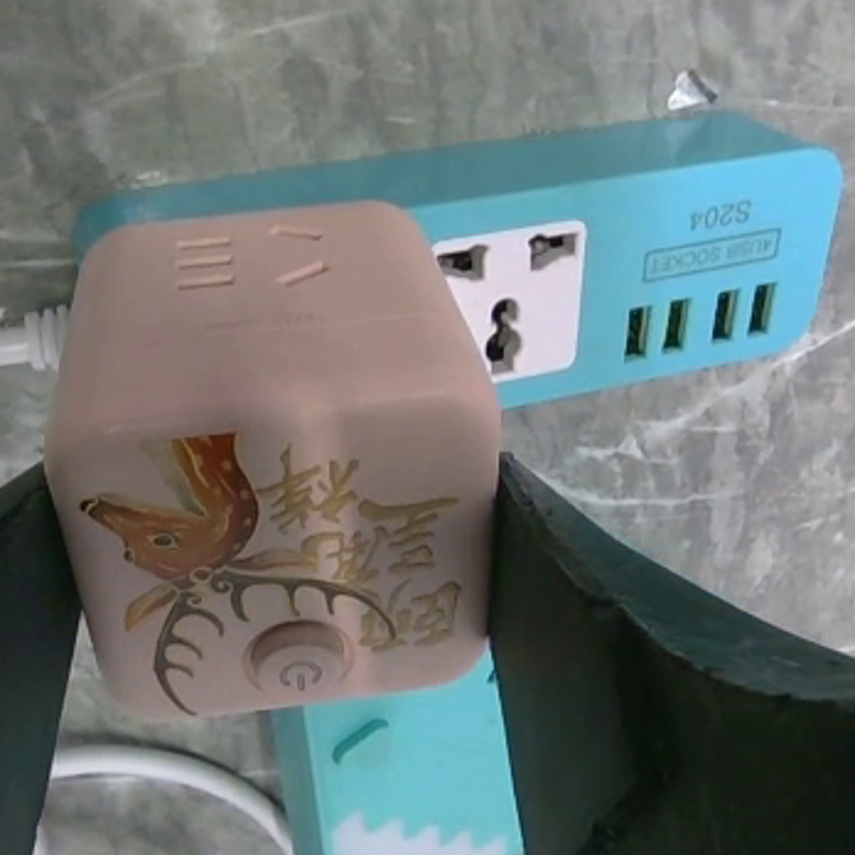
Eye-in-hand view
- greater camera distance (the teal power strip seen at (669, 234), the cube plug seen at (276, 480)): the teal power strip
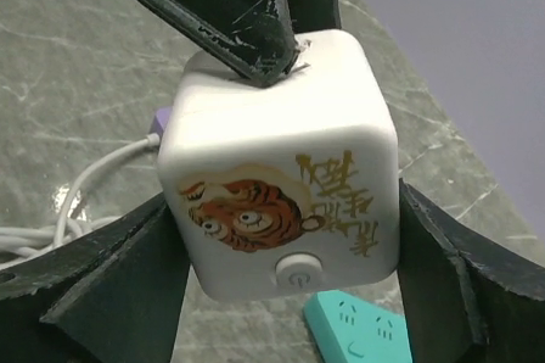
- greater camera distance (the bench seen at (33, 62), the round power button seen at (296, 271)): the bench
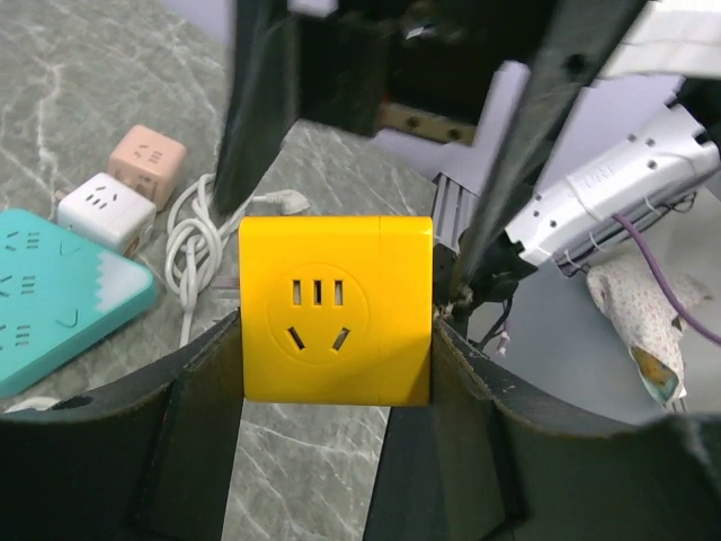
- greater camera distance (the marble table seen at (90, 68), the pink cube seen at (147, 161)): the marble table
